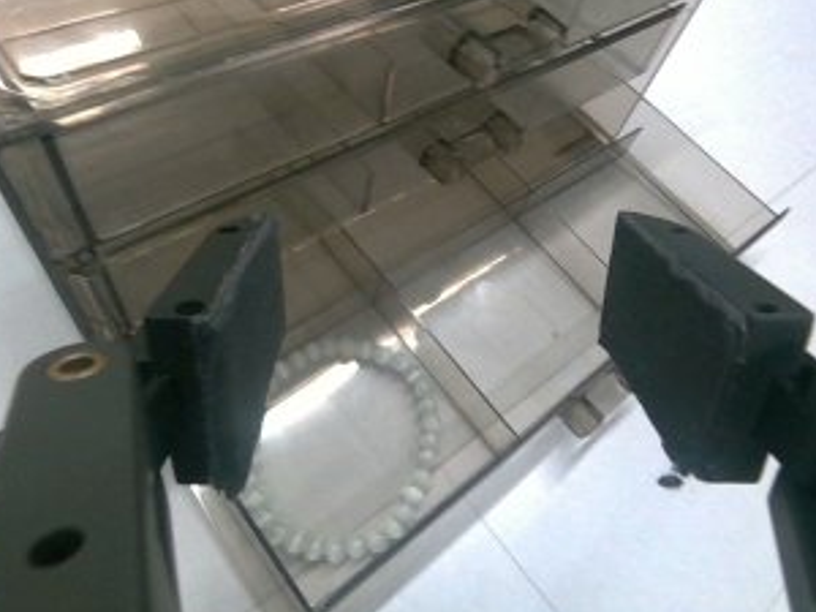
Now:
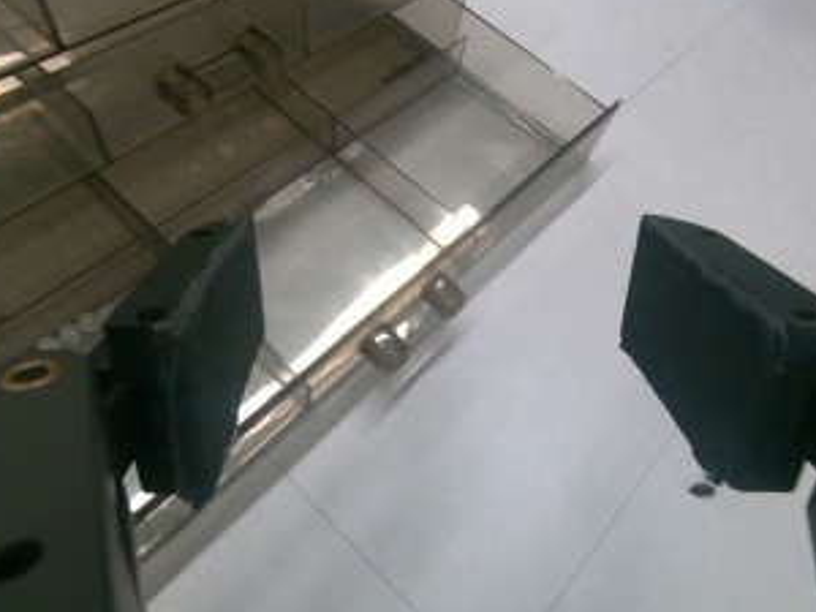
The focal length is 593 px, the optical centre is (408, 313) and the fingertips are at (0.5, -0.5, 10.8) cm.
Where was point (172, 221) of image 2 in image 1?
[397, 272]
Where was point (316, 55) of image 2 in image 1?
[529, 134]
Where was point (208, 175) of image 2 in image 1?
[427, 233]
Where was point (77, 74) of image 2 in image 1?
[375, 145]
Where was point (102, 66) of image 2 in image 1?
[393, 139]
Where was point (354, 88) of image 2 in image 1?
[543, 163]
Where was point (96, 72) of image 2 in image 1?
[388, 143]
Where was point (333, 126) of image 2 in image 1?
[522, 195]
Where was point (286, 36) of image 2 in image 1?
[521, 119]
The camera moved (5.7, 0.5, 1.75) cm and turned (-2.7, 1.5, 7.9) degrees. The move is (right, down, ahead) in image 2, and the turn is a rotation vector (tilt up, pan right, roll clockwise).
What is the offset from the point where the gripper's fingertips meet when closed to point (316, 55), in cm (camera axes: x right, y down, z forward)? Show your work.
Same point in image 1: (529, 134)
Lens distortion: small
With the camera's turn undone = (529, 134) rotated by (2.7, -1.5, -7.9) degrees = (487, 90)
Disparity in x = 487 − 316 = 171 px
Pixels from centre = 487 − 408 = 79 px
Depth = (focal length × move right − pixels from centre × move ahead) ÷ disparity = (593 × 5.7 − 79 × 1.75) ÷ 171 = (3380.1 − 138.25) ÷ 171 = 3241.85 ÷ 171 = 19.0 cm
Right of the camera = (x − centre x) × depth ÷ focal length = (316 − 408) × 19.0 ÷ 593 = -2.9 cm
Down from the camera = (y − centre y) × depth ÷ focal length = (55 − 313) × 19.0 ÷ 593 = -8.3 cm
Offset = (right, down, depth) − fingertips = (-2.9, -8.3, 19.0) − (0.5, -0.5, 10.8) = (-3.4, -7.8, 8.2) cm
Is that point where the fingertips would close? no
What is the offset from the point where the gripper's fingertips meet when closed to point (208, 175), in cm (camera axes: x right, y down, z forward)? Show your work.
Same point in image 1: (427, 233)
Lens distortion: small
With the camera's turn undone = (427, 233) rotated by (2.7, -1.5, -7.9) degrees = (398, 204)
Disparity in x = 398 − 208 = 190 px
Pixels from centre = 398 − 408 = -10 px
Depth = (focal length × move right − pixels from centre × move ahead) ÷ disparity = (593 × 5.7 − (-10) × 1.75) ÷ 190 = (3380.1 − (-17.5)) ÷ 190 = 3397.6 ÷ 190 = 17.9 cm
Right of the camera = (x − centre x) × depth ÷ focal length = (208 − 408) × 17.9 ÷ 593 = -6.0 cm
Down from the camera = (y − centre y) × depth ÷ focal length = (175 − 313) × 17.9 ÷ 593 = -4.2 cm
Offset = (right, down, depth) − fingertips = (-6.0, -4.2, 17.9) − (0.5, -0.5, 10.8) = (-6.5, -3.7, 7.1) cm
Is that point where the fingertips would close? no
